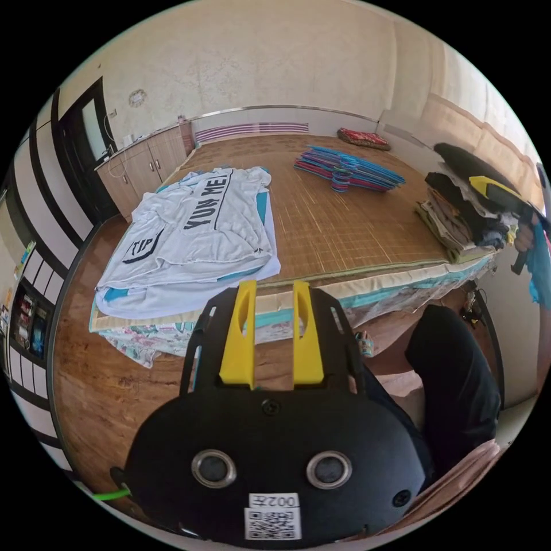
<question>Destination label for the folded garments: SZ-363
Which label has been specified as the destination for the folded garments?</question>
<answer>The specified destination label is SZ-363.</answer>
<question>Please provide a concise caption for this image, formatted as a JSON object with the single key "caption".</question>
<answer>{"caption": "A gripper with yellow fingers faces a bed holding a printed white shirt, hangers and folded clothes."}</answer>
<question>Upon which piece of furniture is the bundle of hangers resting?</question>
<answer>On the bed.</answer>
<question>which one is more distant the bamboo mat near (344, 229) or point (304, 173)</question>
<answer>point (304, 173)</answer>
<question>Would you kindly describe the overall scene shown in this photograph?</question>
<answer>The photograph shows a bedroom through a fisheye lens, with a black gripper with yellow fingers in the foreground. A bed covered with a brown mat holds a white shirt laid flat, a bundle of blue and red hangers, and a pile of folded clothing. Wooden flooring, a cabinet and a dark door are visible to the left, and light curtains hang to the right.</answer>
